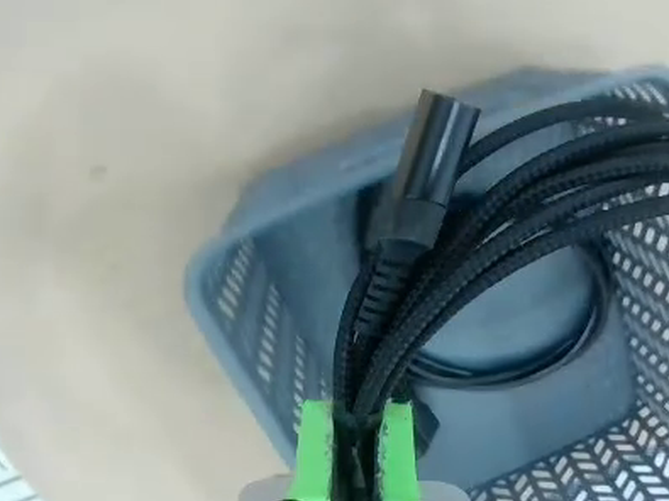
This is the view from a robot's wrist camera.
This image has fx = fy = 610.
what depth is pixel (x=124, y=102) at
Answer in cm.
Approximately 32.8 cm.
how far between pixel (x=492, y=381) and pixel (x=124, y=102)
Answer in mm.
Best guess: 288 mm.
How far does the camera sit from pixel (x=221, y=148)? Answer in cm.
Roughly 34.1 cm.
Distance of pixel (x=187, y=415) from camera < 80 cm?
Yes
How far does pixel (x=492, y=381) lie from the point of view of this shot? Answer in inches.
About 15.5 in.
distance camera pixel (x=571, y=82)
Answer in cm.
It's roughly 24.0 cm from the lens.
